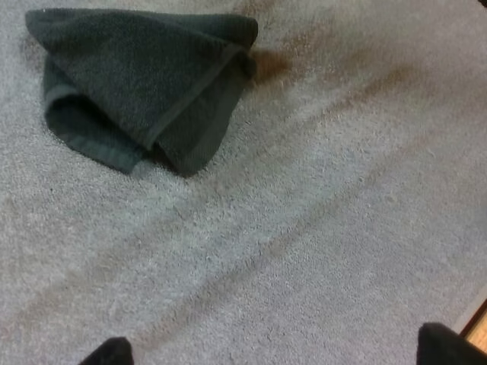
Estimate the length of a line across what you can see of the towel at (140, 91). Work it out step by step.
True span ≈ 14.8 cm
Edge pixels: (43, 88), (239, 96)
Span in the image = √((239 - 43)² + (96 - 88)²) = 196 px
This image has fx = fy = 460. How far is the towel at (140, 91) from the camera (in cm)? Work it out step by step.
Depth = focal length × true span / span in the image = 460 × 14.8 / 196 = 34.7 cm
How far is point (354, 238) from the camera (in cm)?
35.6
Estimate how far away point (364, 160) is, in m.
0.39
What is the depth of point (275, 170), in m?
0.36
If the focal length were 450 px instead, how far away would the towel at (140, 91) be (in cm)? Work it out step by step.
Depth = focal length × true span / span in the image = 450 × 14.8 / 196 = 34.0 cm
